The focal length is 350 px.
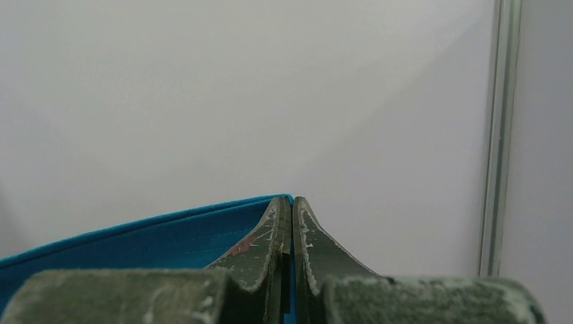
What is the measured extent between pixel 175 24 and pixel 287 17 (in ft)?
0.735

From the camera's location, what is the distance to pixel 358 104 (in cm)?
67.8

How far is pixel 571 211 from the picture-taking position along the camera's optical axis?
0.478 meters

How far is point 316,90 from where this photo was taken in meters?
0.683

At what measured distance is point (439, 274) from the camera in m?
0.713

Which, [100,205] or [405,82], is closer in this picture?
[405,82]

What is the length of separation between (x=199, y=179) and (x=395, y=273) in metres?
0.462

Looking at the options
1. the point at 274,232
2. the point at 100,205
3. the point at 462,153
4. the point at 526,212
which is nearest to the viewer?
the point at 274,232

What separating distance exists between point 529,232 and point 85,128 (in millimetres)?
881

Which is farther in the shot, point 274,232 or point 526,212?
point 526,212

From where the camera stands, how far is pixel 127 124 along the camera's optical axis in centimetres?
73.3

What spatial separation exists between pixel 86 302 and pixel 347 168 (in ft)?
2.251

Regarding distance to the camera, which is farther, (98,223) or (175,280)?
(98,223)

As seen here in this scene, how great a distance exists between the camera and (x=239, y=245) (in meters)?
0.093

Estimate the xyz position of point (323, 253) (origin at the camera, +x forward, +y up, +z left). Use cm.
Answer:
(8.6, -2.3, -0.9)

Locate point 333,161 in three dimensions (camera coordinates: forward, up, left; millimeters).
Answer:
(704, 1, -96)

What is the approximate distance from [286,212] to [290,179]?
0.599m

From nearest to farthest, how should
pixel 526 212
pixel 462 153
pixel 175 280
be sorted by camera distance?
pixel 175 280, pixel 526 212, pixel 462 153

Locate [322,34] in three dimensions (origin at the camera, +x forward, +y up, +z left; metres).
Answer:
(0.662, 0.247, -0.071)

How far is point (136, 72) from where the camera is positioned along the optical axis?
71.1 centimetres

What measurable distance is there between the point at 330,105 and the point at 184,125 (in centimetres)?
30.4

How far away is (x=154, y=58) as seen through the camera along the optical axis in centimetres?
70.2

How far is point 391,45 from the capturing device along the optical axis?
25.68 inches
